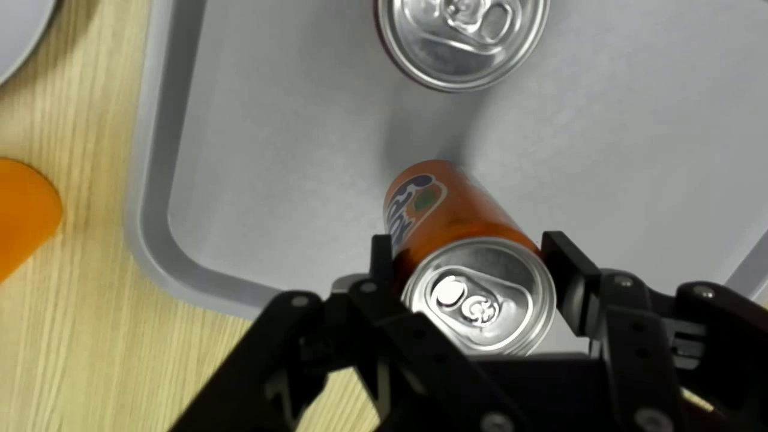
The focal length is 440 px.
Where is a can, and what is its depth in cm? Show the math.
Location: (459, 42)
Edges: (384, 46), (534, 46)
Size in pixels = 534 - 384 = 150 px
Physical size: about 4.9 cm
Distance from the camera = focal length * physical size / size in pixels = 440 * 4.9 / 150 = 14.4 cm
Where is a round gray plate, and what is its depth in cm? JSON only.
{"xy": [22, 36], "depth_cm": 22.6}
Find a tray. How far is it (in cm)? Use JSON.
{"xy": [609, 143], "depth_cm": 26.5}
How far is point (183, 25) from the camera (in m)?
0.225
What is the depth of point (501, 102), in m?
0.253
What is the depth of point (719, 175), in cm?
27.5
